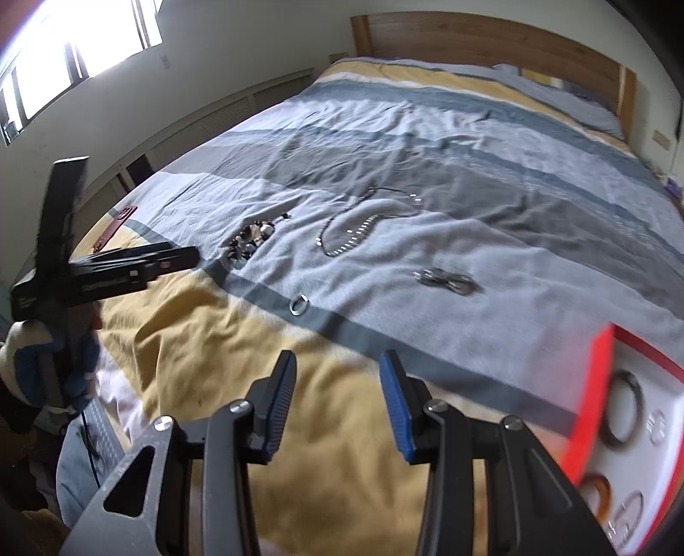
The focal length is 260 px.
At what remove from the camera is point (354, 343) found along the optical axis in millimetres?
214

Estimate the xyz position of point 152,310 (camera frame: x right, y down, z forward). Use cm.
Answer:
(-24.2, 3.0, 28.0)

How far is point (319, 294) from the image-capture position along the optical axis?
0.823 ft

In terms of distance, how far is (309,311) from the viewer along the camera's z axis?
0.793ft

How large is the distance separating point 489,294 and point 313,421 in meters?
0.193

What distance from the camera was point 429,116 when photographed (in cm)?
56.6

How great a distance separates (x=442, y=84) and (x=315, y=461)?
1.326m

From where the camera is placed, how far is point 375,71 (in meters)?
0.978

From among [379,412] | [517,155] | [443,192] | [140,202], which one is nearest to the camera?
[379,412]

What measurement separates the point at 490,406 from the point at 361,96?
1.025 m

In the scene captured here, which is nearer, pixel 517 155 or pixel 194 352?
pixel 194 352

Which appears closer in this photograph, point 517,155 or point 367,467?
point 367,467

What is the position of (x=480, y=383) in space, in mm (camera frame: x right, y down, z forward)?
(112, 75, 175)

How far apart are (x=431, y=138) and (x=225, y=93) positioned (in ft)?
4.588

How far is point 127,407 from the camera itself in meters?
0.199

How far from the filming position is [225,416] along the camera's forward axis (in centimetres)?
7.0

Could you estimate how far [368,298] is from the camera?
9.38 inches

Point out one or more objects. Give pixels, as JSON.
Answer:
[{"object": "reddish strap", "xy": [115, 226]}, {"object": "red jewelry box", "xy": [599, 385]}, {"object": "single ring", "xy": [299, 304]}, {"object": "chain necklace", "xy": [364, 226]}]
